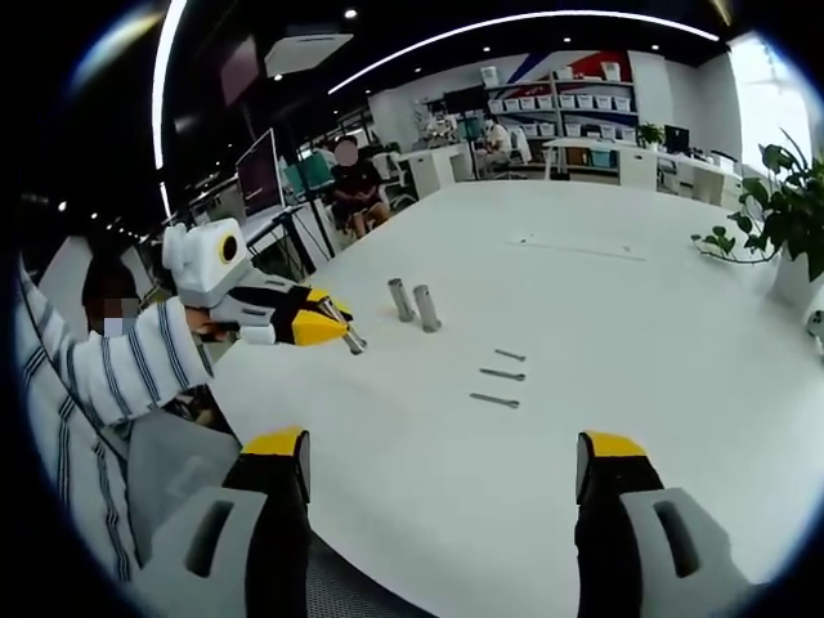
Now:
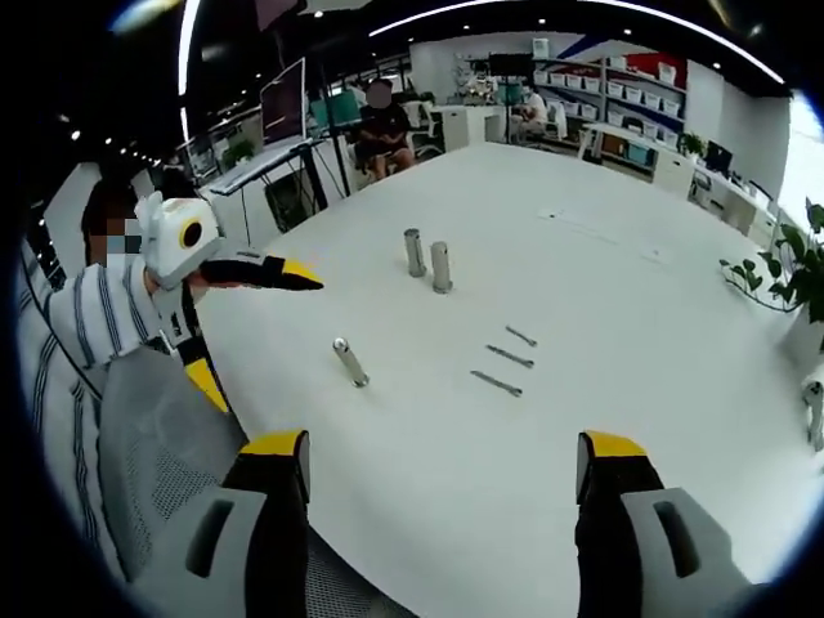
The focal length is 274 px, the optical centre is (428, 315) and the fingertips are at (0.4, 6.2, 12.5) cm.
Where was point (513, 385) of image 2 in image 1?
[508, 398]
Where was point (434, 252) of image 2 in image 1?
[418, 296]
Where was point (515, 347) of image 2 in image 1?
[506, 365]
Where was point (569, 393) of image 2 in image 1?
[563, 395]
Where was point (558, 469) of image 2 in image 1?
[556, 470]
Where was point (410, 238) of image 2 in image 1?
[394, 287]
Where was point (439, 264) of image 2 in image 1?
[424, 306]
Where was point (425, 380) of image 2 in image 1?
[428, 410]
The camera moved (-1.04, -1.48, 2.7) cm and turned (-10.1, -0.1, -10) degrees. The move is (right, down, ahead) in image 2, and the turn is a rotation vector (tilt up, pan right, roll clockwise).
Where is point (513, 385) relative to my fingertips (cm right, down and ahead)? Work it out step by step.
In image 1: (508, 398)
Lens distortion: too large to triangulate
Depth ≈ 24.8 cm
Right of the camera ≈ 8.1 cm
Down from the camera ≈ 6.7 cm
From the fingertips = (right, down, depth) - fingertips = (8.1, 6.7, 24.8) - (0.4, 6.2, 12.5) = (7.7, 0.5, 12.3) cm
If I closed now, would that point be between the fingertips? no
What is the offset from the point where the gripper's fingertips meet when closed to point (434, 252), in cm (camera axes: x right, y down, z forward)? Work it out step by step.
In image 1: (418, 296)
Lens distortion: small
Without the rotation = (418, 296) rotated by (10.1, 0.1, 10) degrees = (426, 245)
Shift in x = 426 - 434 = -8 px, too small to triangulate
Depth ≈ 30.9 cm
Right of the camera = (x - centre x) × depth / focal length = (434 - 428) × 30.9 / 274 = 0.7 cm
Down from the camera = (y - centre y) × depth / focal length = (252 - 315) × 30.9 / 274 = -7.1 cm
From the fingertips = (right, down, depth) - fingertips = (0.7, -7.1, 30.9) - (0.4, 6.2, 12.5) = (0.3, -13.3, 18.4) cm
If I closed now, would that point be between the fingertips? no
